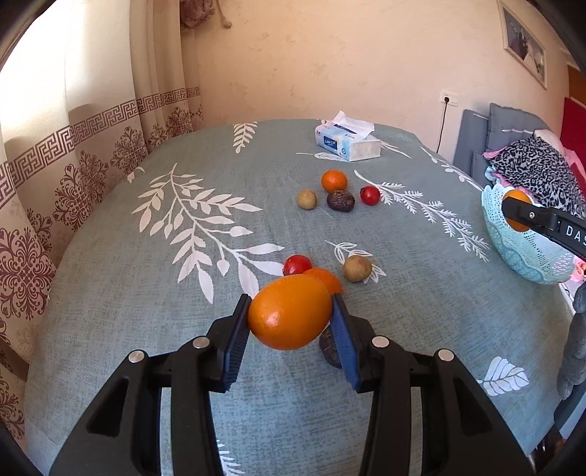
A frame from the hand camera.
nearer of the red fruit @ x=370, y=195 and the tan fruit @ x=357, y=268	the tan fruit
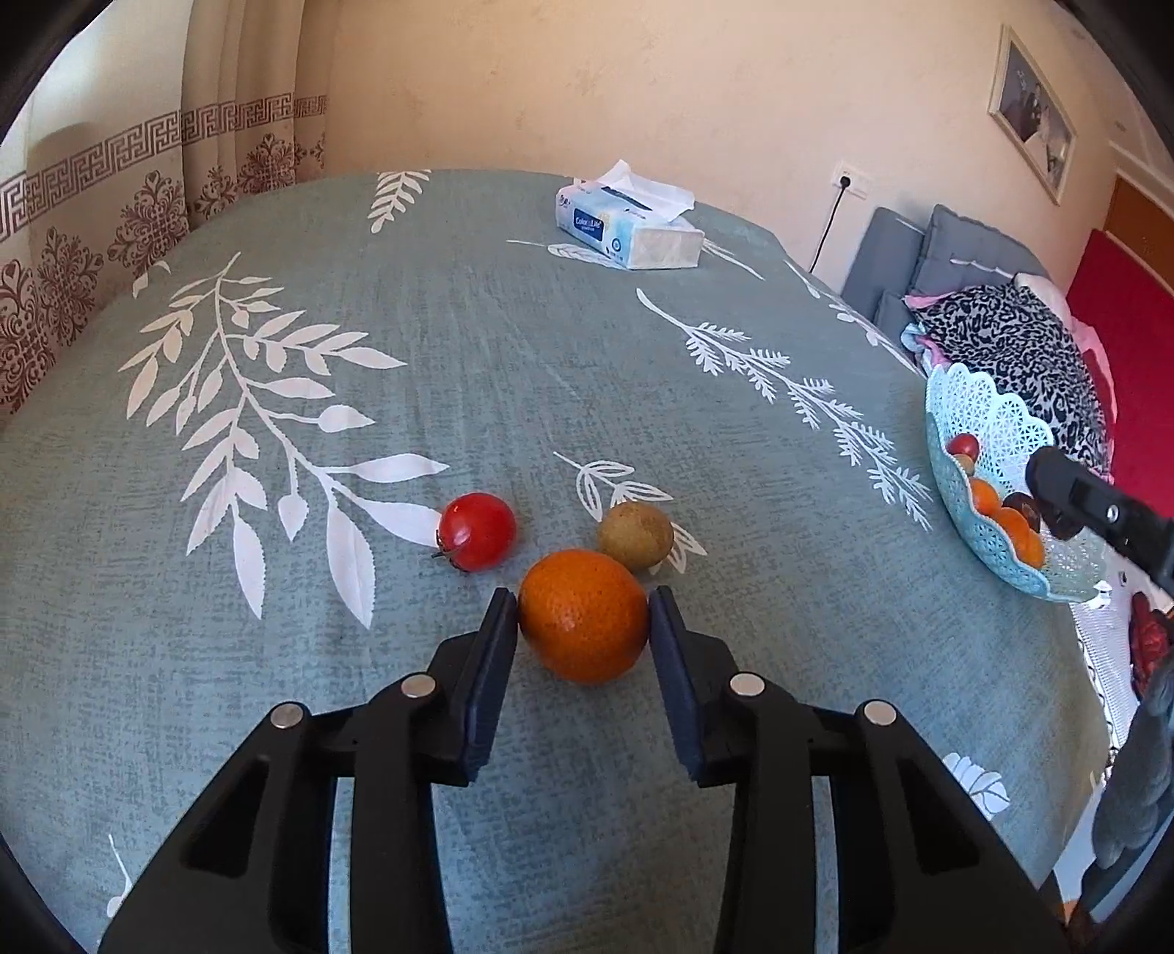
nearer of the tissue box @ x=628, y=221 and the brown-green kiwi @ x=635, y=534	the brown-green kiwi
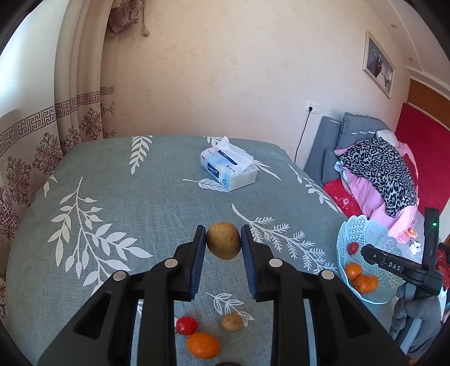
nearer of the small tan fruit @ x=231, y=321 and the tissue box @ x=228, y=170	the small tan fruit
